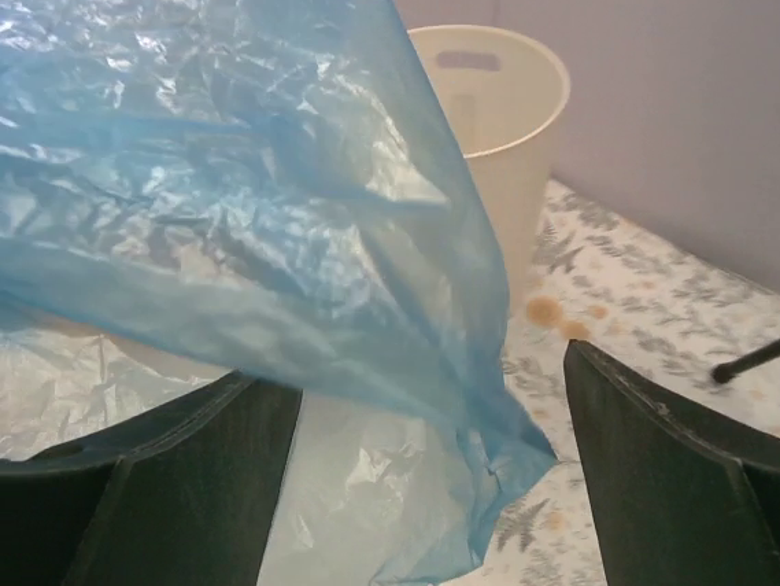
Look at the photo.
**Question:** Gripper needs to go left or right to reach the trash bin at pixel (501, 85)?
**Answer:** right

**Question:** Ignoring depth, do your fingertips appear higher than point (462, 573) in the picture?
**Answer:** yes

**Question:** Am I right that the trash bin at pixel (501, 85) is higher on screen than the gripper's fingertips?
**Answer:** yes

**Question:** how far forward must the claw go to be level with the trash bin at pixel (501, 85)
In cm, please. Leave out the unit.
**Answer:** 38.6

